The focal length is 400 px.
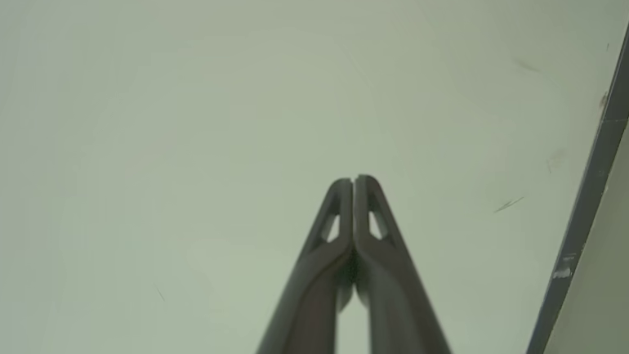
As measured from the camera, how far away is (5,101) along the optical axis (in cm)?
51.6

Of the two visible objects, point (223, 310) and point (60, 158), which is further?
point (223, 310)

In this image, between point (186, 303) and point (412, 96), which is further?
point (186, 303)

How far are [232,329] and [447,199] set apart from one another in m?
0.438

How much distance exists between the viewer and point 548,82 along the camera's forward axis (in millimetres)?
586

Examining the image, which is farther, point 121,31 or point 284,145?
point 284,145

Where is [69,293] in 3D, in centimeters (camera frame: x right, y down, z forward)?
(-40.2, 19.0, 67.8)

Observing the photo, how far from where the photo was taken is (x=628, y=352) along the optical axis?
25.02 inches

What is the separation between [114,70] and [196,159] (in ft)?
0.513

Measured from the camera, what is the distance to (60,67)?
1.637 ft

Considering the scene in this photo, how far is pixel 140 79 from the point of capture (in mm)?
521

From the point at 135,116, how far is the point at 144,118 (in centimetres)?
1.2

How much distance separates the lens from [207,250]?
669 mm

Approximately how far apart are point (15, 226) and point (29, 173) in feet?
0.320

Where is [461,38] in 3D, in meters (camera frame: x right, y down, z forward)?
(0.197, -0.186, 0.531)

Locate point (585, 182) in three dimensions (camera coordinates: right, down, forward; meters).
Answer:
(0.483, 0.010, 0.696)

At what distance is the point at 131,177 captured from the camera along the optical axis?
59.5 centimetres

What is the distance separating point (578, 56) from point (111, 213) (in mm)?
727

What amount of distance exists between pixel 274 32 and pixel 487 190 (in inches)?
17.24

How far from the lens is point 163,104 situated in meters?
0.546

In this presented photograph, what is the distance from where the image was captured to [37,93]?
514 mm
